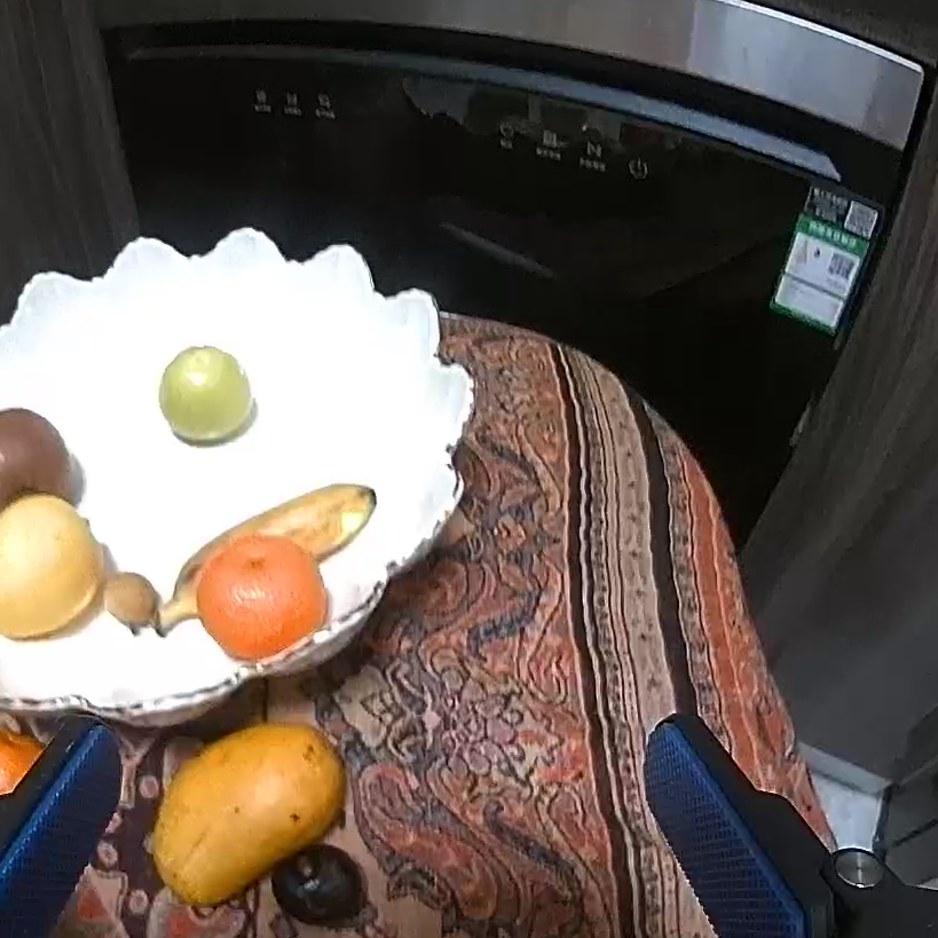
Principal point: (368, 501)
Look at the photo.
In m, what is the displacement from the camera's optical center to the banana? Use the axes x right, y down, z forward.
(-0.018, -0.005, 0.293)
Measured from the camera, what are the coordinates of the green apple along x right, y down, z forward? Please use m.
(-0.083, -0.058, 0.335)
